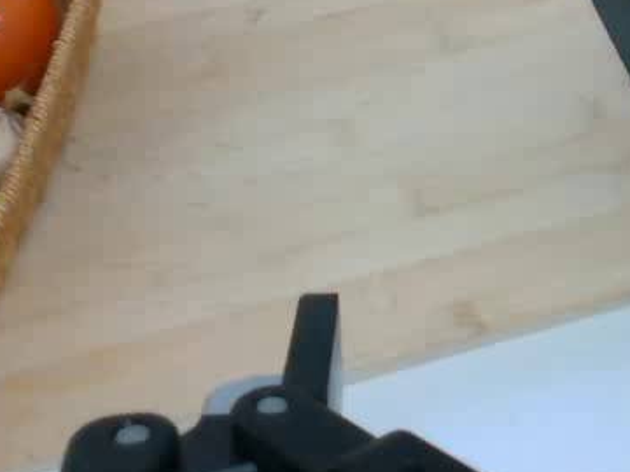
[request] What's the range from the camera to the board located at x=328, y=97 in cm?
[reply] 58.4
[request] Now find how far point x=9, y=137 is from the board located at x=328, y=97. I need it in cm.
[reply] 16.8
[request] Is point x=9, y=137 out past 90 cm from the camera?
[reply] no
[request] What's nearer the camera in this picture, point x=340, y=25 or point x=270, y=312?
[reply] point x=270, y=312
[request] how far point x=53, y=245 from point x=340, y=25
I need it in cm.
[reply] 20.3
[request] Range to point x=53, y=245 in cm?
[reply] 54.6
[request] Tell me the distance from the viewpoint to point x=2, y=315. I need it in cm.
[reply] 52.7
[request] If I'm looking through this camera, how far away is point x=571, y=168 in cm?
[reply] 55.6
